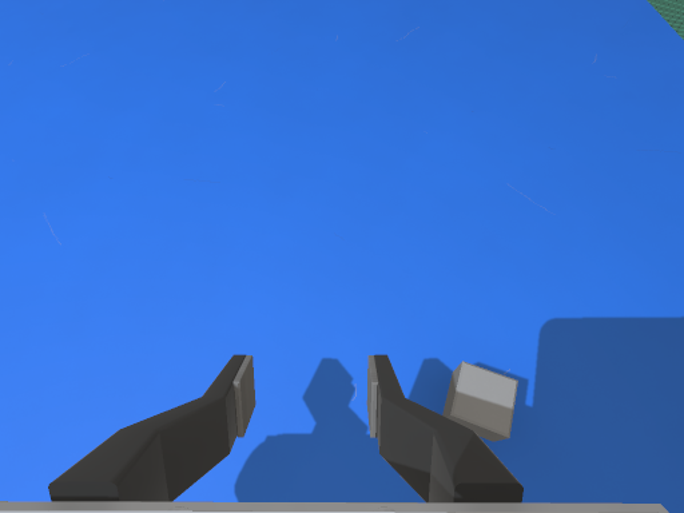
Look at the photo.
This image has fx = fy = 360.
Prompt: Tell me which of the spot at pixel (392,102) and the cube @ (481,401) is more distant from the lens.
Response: The spot at pixel (392,102) is the farther one.

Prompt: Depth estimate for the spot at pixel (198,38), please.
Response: Roughly 29.1 centimeters from the viewpoint.

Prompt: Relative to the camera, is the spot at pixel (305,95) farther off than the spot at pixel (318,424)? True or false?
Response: True

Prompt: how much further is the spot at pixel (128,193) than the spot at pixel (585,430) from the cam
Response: My estimate is 7.4 centimeters.

